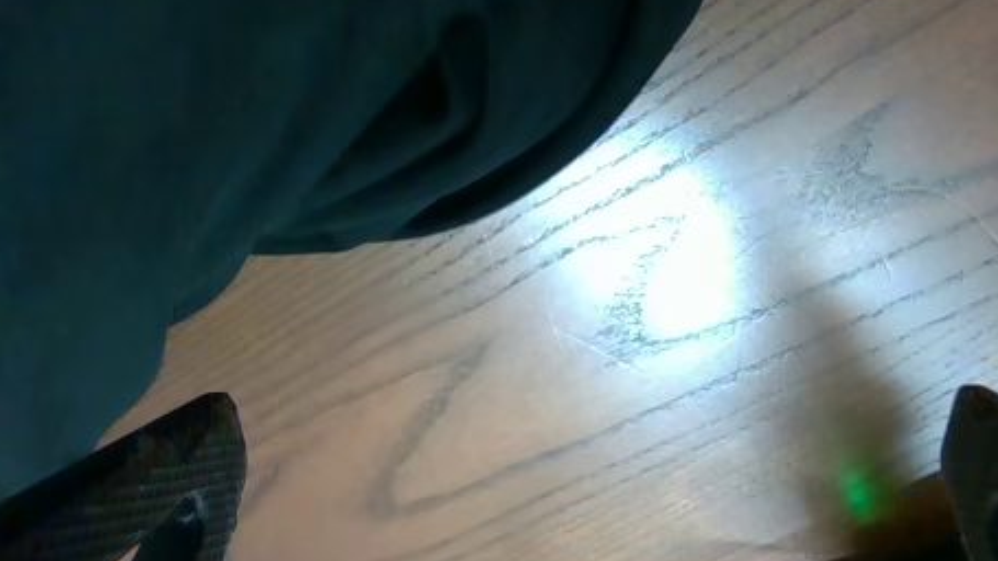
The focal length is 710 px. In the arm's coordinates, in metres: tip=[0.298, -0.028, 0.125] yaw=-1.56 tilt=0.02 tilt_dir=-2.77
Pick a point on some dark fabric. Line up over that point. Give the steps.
Dark fabric: at (303, 12)
Going straight down, the gripper lands at: (587, 109)
Gap right in the image ~ -0.081 m
Gap up in the image ~ 0.030 m
Image right, in the arm's axes = (cos(yaw), sin(yaw)) = (cos(-1.56), sin(-1.56)) = (0.011, -1.000)
Image up, in the arm's axes = (-sin(yaw), cos(yaw)) = (1.000, 0.011)
Move = gap right * image right + gap up * image up = -0.081 * (0.011, -1.000) + 0.030 * (1.000, 0.011) = (0.029, 0.081) m
Goal = tip + move = (0.298, -0.028) + (0.029, 0.081) = (0.327, 0.053) m
Length of the move = sqrt(0.029**2 + 0.081**2) = 0.086 m
Lined up already (within 0.02 m)? 0.086 >= 0.02, so no
